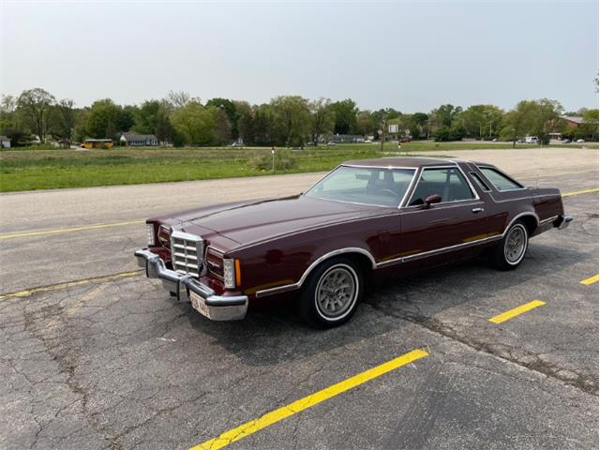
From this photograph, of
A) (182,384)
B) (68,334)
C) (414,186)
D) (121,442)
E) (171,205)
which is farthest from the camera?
(171,205)

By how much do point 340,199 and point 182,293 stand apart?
2057mm

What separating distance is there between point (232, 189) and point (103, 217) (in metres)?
5.59

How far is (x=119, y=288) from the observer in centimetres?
515

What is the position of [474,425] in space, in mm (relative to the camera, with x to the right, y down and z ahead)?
(1039, 1190, 2721)

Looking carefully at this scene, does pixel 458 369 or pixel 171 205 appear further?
pixel 171 205

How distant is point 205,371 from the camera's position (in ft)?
10.9

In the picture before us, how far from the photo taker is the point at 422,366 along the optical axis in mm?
3396

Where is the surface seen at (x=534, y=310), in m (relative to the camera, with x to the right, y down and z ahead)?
(2.30, 0.84, 4.48)

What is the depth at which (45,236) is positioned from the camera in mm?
7879

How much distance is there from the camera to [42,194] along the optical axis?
46.5 feet

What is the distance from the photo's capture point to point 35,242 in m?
7.46

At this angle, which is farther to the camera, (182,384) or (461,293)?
(461,293)

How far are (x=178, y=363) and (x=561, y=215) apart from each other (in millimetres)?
5562

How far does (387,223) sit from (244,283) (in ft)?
5.13

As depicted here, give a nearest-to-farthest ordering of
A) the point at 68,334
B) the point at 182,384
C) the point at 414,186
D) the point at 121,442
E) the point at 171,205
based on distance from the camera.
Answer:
the point at 121,442
the point at 182,384
the point at 68,334
the point at 414,186
the point at 171,205

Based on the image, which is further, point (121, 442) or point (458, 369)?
point (458, 369)

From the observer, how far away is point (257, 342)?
379cm

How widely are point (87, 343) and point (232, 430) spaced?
1795mm

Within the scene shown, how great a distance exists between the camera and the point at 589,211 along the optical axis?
33.8ft

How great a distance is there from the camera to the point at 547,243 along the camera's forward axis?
7.30 metres

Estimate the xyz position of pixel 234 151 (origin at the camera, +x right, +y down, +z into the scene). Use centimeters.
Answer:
(-1014, -1146, 7125)

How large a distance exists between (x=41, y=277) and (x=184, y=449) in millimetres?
3955
